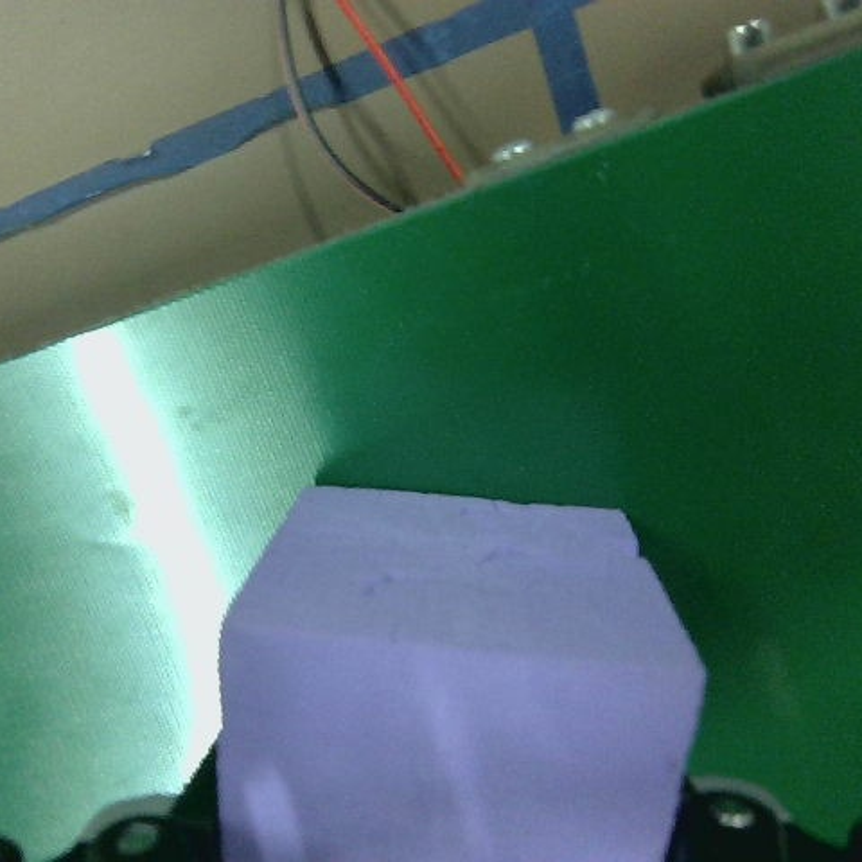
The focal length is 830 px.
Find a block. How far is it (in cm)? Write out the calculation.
Position in the image: (460, 677)
Edges: (221, 675), (703, 675)
Size in pixels = 703 − 221 = 482 px
Real size ≈ 6.4 cm
Distance from the camera = focal length × real size ÷ size in pixels = 830 × 6.4 ÷ 482 = 11.0 cm
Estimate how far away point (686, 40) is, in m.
0.19
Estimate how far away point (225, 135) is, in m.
0.22
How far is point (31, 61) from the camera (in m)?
0.22
